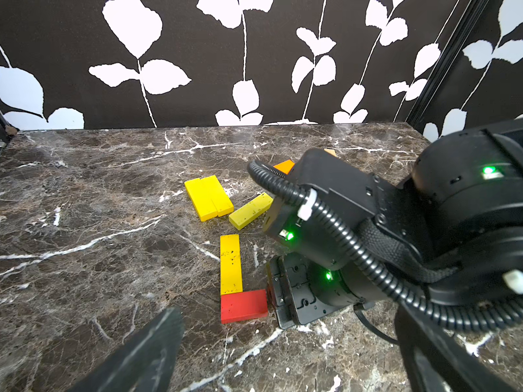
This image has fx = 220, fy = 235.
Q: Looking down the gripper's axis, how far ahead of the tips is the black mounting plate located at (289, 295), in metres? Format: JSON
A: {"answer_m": 0.090}
